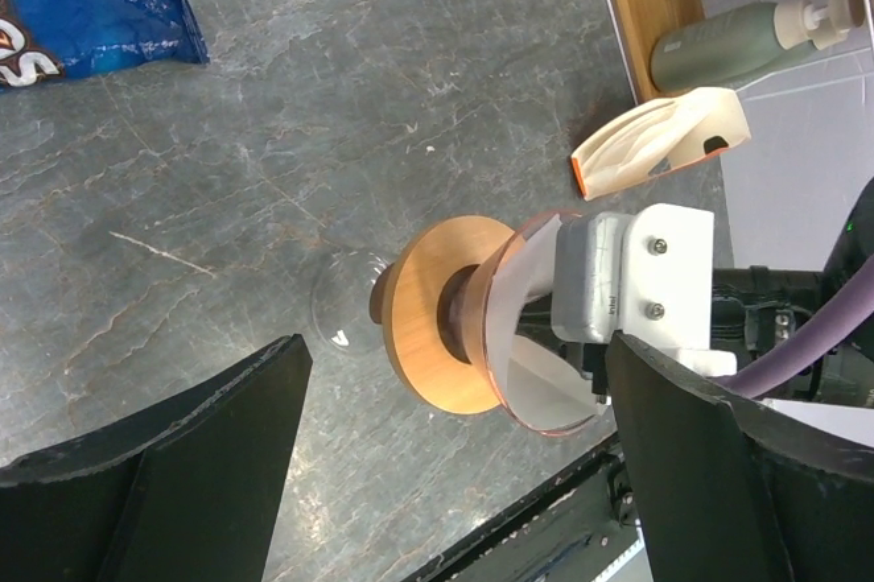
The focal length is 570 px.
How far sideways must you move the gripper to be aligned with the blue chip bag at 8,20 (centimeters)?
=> left 24 centimeters
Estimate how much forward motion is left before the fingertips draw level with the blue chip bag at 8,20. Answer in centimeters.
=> around 22 centimeters
